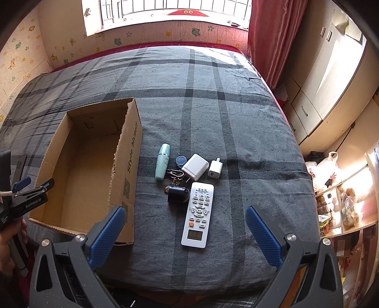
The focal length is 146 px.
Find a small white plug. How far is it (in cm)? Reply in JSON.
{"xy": [215, 168], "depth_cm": 31.4}
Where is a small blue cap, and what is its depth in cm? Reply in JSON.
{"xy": [181, 161], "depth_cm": 33.8}
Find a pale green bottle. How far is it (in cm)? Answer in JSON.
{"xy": [162, 161], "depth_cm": 31.9}
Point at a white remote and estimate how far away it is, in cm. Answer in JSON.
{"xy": [197, 214], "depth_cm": 26.9}
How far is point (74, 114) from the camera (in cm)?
28.8
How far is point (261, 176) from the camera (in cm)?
32.4
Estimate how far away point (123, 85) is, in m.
0.50
